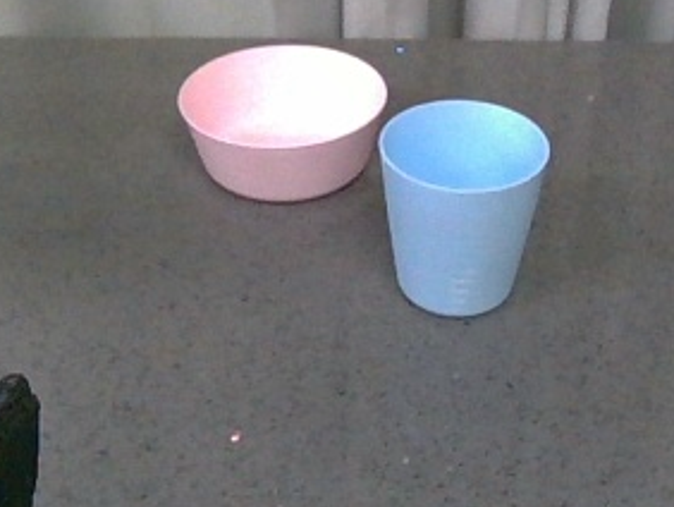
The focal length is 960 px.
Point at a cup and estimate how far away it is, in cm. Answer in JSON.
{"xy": [462, 161], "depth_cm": 47.5}
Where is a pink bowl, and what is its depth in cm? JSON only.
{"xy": [283, 118], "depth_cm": 60.5}
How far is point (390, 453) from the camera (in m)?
0.390
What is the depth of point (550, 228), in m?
0.519
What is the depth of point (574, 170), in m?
0.569
